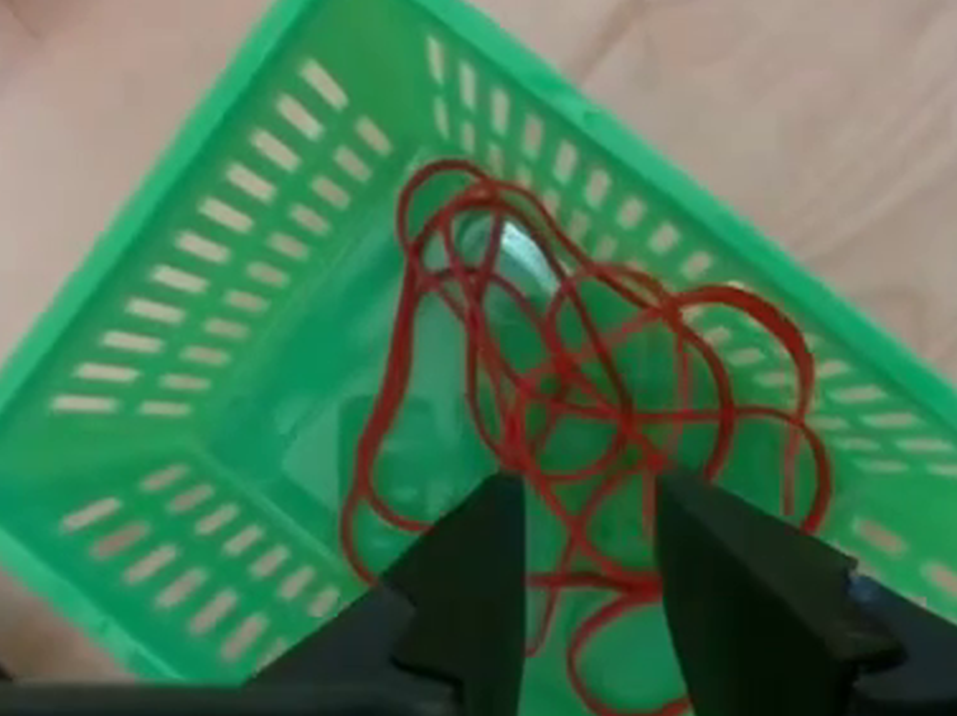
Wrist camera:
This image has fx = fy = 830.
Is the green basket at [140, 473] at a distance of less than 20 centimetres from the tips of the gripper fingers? yes
